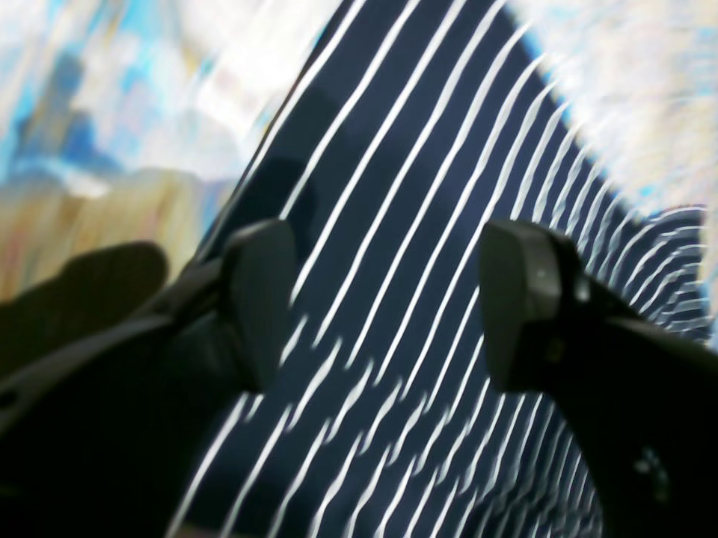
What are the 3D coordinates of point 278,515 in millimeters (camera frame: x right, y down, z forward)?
(-45, 142, 237)

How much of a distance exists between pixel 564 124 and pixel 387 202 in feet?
0.61

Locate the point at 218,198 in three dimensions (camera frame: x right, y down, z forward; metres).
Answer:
(-0.068, -0.035, 0.209)

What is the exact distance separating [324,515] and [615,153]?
1.281ft

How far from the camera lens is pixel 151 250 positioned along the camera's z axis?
198 millimetres

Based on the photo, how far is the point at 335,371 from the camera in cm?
24.8

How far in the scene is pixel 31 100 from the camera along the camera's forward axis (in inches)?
6.84

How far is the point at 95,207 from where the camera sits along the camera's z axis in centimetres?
18.7

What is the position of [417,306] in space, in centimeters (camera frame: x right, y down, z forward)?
(4.0, 2.5, 27.1)

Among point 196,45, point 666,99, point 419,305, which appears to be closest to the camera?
point 196,45

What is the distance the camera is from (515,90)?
293 mm

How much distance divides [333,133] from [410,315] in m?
0.12

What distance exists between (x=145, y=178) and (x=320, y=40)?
0.11 m

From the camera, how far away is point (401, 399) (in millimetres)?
272

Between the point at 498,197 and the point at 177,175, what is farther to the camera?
the point at 498,197

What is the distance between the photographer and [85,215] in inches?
7.29

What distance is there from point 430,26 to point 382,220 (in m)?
0.13

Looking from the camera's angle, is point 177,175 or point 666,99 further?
point 666,99

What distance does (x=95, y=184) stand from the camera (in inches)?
7.31

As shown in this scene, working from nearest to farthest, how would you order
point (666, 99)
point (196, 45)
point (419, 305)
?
point (196, 45), point (419, 305), point (666, 99)

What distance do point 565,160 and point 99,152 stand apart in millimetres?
323

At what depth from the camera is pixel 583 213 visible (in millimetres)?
350
